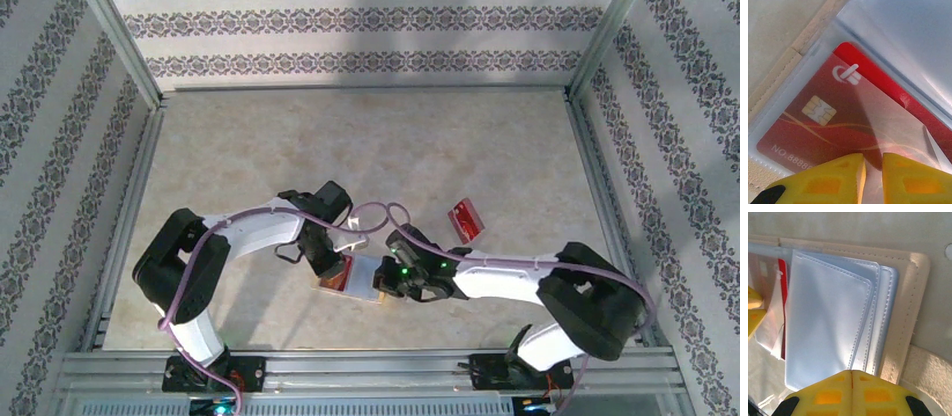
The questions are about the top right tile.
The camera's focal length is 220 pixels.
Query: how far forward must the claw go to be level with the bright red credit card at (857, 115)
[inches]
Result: 0.3 inches
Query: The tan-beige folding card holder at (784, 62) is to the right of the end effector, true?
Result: no
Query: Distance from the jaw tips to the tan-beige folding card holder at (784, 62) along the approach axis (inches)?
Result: 0.4 inches
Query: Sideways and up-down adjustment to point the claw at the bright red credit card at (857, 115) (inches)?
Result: 0.2 inches to the left, then 0.8 inches up
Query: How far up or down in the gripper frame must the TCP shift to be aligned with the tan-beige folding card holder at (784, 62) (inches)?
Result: 1.6 inches up
